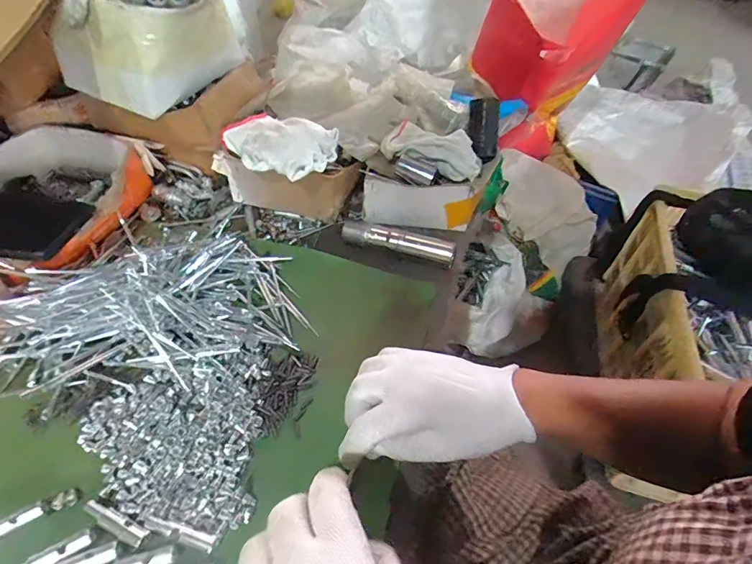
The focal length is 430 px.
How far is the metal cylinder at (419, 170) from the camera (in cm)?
45.8
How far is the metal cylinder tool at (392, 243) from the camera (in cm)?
46.0
